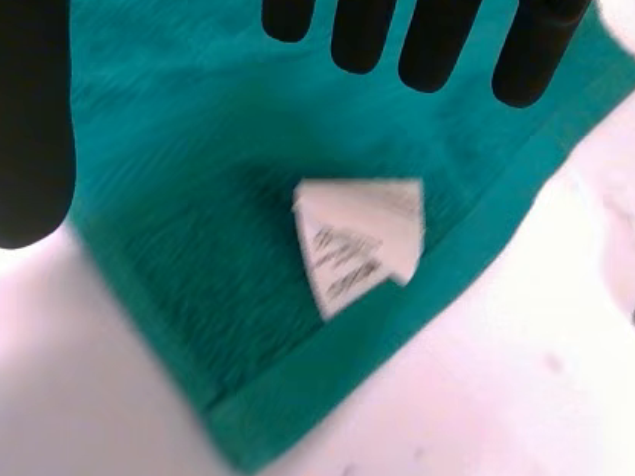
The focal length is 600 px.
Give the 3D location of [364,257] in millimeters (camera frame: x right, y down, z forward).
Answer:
(15, 6, 200)

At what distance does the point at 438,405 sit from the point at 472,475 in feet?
0.068

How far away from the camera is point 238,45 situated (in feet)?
0.782

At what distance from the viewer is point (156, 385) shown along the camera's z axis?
150 millimetres

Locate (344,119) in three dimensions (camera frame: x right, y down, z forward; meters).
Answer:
(0.011, -0.048, 0.242)

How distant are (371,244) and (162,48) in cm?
10.6

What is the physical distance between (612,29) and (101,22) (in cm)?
39.1

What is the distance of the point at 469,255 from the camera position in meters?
0.231

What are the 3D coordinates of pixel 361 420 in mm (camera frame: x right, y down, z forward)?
(12, 51, 171)

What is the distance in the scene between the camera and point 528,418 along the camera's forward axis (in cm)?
19.9

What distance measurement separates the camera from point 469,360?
201 millimetres

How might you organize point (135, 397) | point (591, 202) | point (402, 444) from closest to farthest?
point (135, 397), point (402, 444), point (591, 202)

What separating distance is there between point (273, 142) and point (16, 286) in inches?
4.05

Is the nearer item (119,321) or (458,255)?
(119,321)

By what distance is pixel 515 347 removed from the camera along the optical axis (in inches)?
8.45

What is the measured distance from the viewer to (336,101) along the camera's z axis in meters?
0.246

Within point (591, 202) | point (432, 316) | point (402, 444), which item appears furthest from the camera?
point (591, 202)

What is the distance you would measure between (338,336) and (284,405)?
0.029 meters

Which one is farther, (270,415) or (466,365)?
(466,365)

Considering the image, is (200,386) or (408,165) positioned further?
(408,165)

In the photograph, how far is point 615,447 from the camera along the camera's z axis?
0.210 m

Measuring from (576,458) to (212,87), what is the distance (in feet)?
0.574

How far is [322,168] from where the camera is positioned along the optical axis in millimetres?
219
